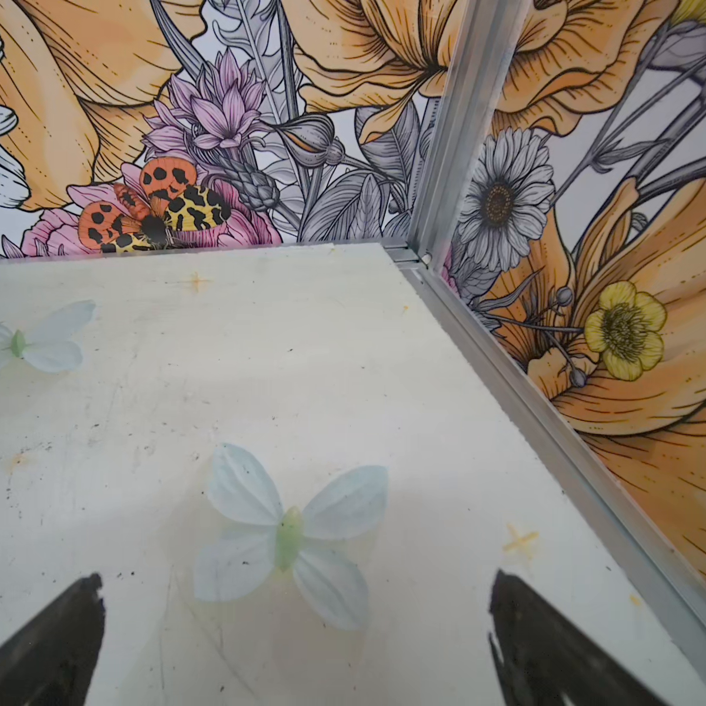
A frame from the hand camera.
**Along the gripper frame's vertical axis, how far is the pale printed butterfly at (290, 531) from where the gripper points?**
down 3.0 inches

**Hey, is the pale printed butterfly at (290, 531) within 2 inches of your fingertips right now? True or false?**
false

